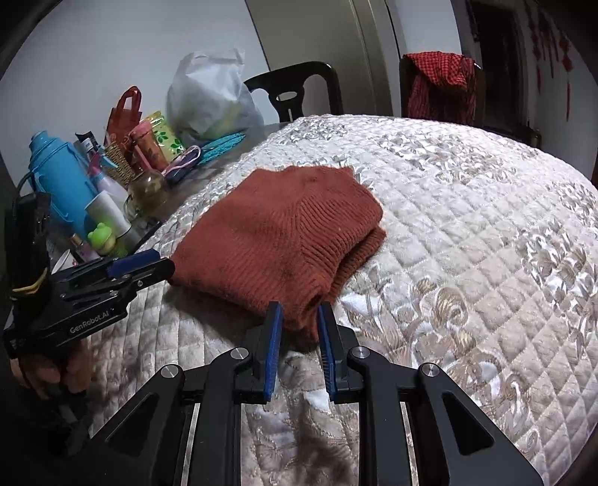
The range from the camera to point (454, 258) is 6.7 in.
From the viewpoint of this photo, point (483, 331) is 4.7 in away.
Given point (365, 66) and point (184, 211), the farther one from the lens is point (365, 66).
The Euclidean distance from point (184, 211) to point (246, 102) measures 21.2 in.
Going straight from point (129, 96) to point (483, 331) covers 38.1 in.
